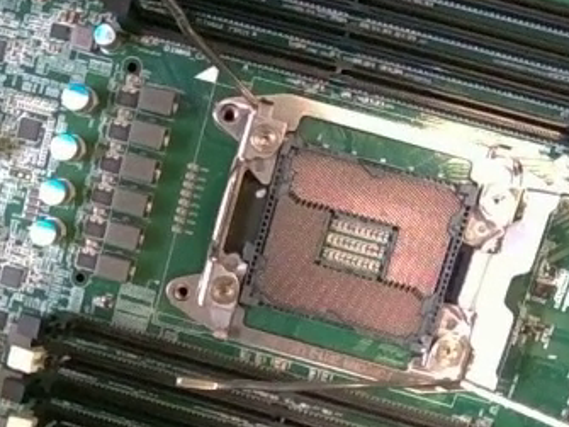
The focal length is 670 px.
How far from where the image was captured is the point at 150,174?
201 millimetres

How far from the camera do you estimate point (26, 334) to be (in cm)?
18.5

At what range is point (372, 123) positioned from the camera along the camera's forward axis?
209mm

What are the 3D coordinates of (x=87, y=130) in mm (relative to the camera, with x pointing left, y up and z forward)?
(61, 26, 205)

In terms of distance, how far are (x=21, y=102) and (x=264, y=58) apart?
0.076 metres

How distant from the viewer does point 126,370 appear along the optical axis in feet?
0.663

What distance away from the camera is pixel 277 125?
202mm

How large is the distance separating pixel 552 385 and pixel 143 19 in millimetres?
166

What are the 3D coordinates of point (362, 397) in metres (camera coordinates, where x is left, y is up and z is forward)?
(-0.024, -0.057, 0.207)

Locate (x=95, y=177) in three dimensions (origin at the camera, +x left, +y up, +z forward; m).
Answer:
(0.059, 0.011, 0.205)

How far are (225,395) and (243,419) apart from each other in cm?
1.0

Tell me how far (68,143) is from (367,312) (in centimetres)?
10.4

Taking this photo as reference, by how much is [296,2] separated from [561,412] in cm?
14.8

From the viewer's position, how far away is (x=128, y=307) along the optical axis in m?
0.206

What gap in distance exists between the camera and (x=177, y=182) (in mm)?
206

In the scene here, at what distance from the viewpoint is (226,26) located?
0.672 feet

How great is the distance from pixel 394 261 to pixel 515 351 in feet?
0.154

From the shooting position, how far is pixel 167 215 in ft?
0.676
